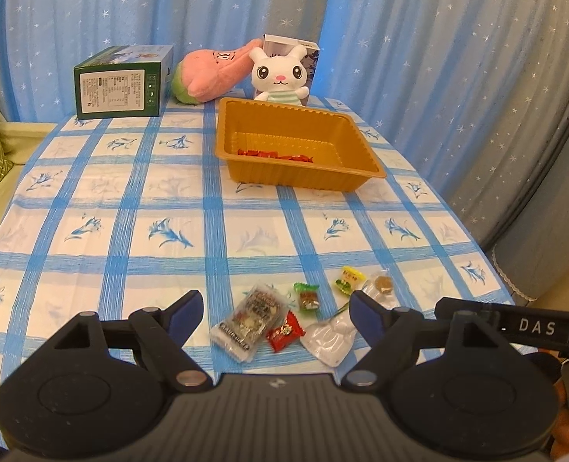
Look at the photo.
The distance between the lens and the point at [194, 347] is 25 cm.
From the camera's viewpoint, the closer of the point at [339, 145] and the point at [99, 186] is the point at [99, 186].
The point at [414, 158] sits 103 cm from the camera.
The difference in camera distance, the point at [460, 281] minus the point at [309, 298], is 8 cm.
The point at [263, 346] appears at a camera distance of 27 cm.
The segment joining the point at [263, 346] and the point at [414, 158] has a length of 101 cm.
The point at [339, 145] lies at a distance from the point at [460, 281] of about 36 cm.
